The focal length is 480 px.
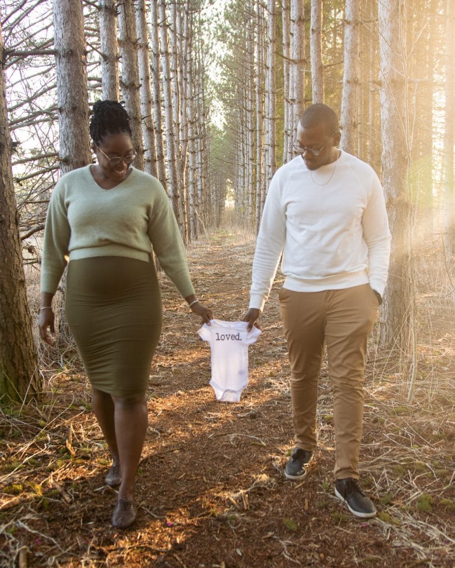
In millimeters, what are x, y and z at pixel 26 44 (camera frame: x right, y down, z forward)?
(-2346, -2804, 5609)

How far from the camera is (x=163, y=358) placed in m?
5.66

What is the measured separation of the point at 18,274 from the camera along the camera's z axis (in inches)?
142

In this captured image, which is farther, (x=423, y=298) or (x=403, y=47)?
(x=423, y=298)

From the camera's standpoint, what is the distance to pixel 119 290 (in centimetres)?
257

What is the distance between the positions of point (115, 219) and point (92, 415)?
196cm

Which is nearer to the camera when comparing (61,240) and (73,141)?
(61,240)

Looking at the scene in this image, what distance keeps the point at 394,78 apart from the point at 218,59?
21.9 m

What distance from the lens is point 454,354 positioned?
512 cm

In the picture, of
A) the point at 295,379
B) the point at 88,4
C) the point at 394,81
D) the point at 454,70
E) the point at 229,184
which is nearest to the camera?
the point at 295,379

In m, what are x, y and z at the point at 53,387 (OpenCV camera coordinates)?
(-1.55, 0.92, 4.27)

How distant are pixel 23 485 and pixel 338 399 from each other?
6.26 feet

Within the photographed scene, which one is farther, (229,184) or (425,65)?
(229,184)

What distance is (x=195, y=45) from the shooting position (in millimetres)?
21406

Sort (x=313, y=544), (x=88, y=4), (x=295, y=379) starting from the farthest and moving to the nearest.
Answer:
(x=88, y=4) → (x=295, y=379) → (x=313, y=544)

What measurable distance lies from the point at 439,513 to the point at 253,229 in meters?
21.2

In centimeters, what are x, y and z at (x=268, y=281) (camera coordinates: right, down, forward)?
(26, -2, 306)

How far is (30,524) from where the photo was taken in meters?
2.50

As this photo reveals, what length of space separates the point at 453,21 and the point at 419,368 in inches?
292

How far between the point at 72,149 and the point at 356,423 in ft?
12.6

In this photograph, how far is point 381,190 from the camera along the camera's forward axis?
2.78m

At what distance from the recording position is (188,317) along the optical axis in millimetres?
7695

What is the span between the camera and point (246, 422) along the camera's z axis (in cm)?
392
